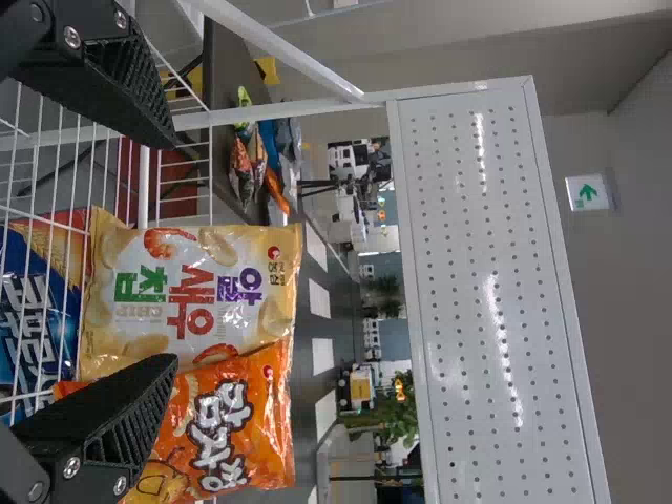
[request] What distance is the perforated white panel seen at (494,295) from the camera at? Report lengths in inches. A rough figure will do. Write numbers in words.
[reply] nineteen inches
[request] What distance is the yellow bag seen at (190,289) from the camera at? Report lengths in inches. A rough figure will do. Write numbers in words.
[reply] eighteen inches
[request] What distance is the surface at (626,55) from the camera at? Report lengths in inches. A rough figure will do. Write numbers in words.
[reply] seventy-seven inches
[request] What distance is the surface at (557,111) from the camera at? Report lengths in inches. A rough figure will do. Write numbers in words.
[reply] ninety-six inches
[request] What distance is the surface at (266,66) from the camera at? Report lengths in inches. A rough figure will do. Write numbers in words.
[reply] seventy-seven inches
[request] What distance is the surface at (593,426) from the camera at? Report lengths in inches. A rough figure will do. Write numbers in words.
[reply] seventeen inches
